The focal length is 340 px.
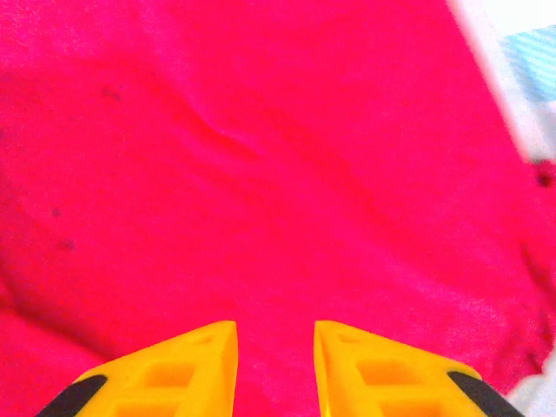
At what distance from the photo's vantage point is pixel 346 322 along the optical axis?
0.934 ft

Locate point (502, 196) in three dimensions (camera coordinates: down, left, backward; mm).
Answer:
(-13, -237, -349)

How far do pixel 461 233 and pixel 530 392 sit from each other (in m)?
0.349

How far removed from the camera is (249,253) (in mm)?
228

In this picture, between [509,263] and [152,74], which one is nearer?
[152,74]

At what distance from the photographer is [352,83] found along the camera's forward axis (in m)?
0.236

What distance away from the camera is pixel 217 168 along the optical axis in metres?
0.205

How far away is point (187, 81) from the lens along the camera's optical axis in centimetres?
18.6

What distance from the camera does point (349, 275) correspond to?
275mm

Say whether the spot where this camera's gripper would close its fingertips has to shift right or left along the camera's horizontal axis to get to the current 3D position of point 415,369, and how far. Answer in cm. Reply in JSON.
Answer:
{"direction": "right", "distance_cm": 2.7}

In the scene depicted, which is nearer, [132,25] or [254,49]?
[132,25]

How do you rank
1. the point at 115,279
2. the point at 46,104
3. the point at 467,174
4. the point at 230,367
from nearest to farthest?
the point at 230,367 < the point at 46,104 < the point at 115,279 < the point at 467,174

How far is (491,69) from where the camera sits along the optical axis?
0.986ft

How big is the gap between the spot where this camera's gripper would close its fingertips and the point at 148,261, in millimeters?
129

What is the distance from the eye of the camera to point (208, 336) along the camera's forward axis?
0.263 feet

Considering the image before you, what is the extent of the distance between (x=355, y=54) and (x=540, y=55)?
191 millimetres

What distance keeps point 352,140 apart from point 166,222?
0.141 m

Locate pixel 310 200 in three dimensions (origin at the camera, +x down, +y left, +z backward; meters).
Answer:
(-0.007, -0.026, -0.241)

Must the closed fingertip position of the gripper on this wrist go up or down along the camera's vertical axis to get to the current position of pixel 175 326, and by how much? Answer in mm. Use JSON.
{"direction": "down", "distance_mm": 39}

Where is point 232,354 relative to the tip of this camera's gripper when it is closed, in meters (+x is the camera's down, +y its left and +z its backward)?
(0.002, 0.011, 0.007)

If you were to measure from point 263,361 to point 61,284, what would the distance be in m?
0.149

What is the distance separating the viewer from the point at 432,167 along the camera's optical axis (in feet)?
0.955

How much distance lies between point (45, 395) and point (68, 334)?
3.6 centimetres

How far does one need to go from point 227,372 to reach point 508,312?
456 mm

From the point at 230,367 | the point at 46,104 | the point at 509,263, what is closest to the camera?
the point at 230,367

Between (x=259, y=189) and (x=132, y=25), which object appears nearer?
(x=132, y=25)

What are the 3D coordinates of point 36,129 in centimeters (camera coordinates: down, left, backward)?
(-3.8, 11.3, -16.0)
